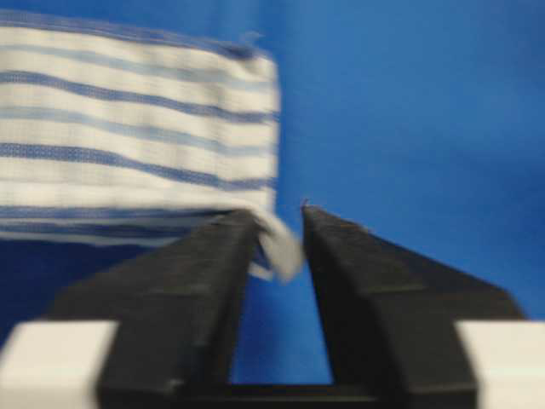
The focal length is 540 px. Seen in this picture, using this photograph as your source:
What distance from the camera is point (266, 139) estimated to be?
0.200 metres

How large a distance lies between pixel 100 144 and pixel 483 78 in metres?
0.160

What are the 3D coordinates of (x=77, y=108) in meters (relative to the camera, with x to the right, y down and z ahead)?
(-0.064, -0.032, 0.189)

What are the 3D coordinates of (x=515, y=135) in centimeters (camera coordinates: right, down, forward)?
(10.6, -2.7, 22.6)

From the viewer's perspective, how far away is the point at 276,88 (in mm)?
211

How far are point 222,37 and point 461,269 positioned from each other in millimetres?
129

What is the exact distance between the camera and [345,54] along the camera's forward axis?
0.731 ft

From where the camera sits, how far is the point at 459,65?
0.230 metres

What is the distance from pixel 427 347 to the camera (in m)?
0.069

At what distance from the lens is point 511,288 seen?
0.683 ft

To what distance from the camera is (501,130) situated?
226mm

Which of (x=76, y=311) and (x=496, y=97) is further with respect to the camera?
(x=496, y=97)

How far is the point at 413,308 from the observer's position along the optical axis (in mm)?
77

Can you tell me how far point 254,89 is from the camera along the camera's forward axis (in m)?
0.203

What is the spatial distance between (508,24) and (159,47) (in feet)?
0.508

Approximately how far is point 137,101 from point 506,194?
149 millimetres

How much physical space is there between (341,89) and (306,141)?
0.028 metres

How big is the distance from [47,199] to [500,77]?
189 millimetres

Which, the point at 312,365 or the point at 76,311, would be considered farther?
the point at 312,365

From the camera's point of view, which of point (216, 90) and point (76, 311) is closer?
point (76, 311)

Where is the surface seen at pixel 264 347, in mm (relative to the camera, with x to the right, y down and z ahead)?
(1, 50, 187)
